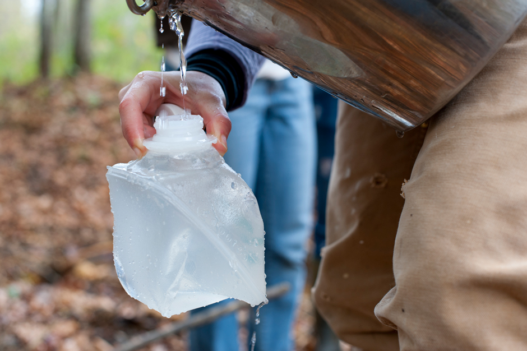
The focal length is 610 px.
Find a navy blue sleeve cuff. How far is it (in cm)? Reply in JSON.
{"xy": [221, 73], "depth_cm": 53.6}
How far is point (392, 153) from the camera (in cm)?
49.0
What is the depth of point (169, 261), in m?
0.436
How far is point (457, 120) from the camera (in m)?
0.383
